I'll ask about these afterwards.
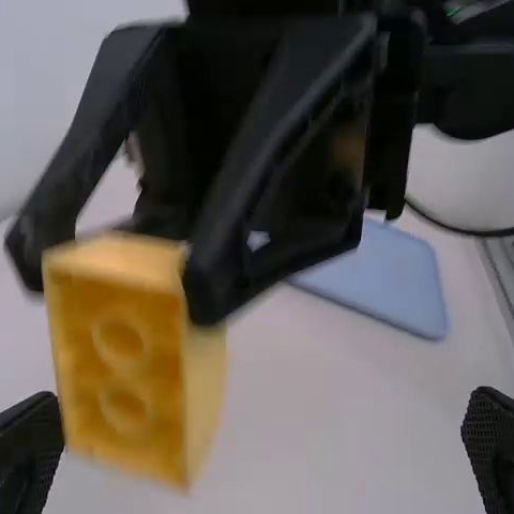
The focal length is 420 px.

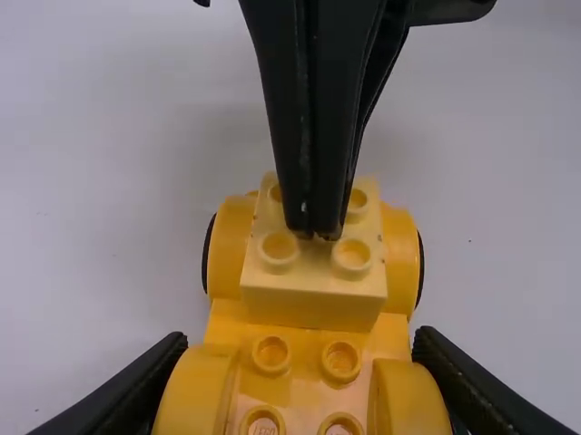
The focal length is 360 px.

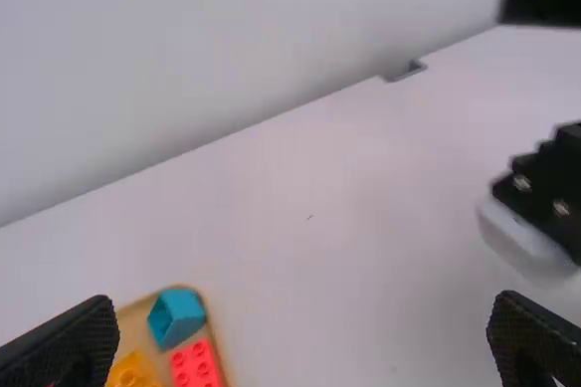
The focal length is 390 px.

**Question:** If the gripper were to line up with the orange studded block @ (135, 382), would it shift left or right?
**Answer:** left

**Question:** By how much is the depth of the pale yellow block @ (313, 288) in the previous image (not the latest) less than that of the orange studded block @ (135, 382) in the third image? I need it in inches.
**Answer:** 7.8

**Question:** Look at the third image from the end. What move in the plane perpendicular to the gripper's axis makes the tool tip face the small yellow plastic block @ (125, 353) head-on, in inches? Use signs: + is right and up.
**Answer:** -1.0, +0.9

